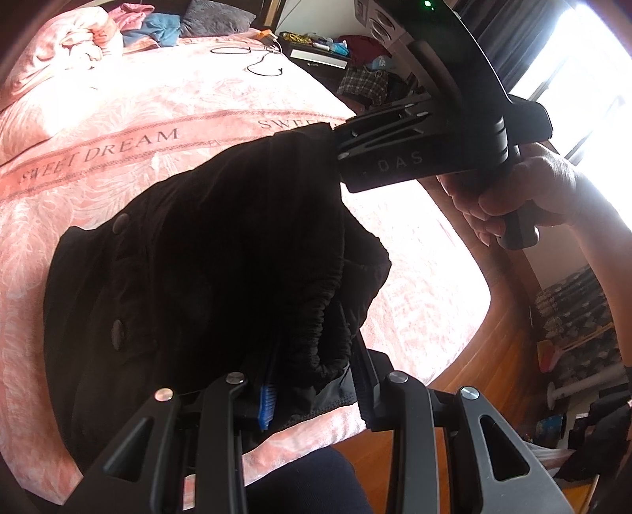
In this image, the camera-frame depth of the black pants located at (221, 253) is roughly twelve centimetres.
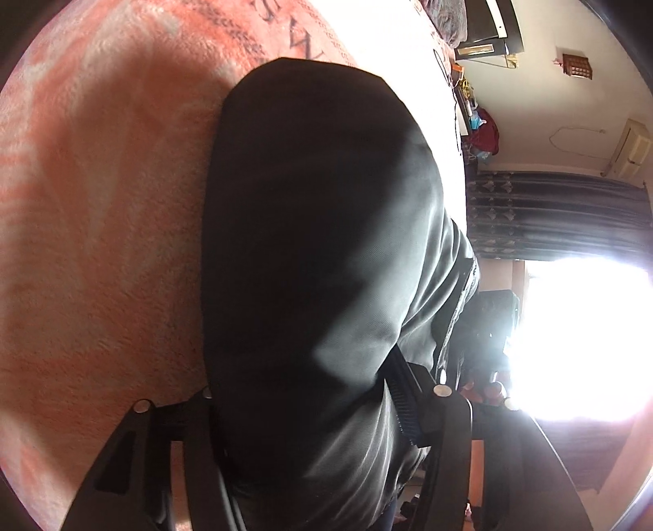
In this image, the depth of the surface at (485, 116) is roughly one hundred thirty-seven centimetres.
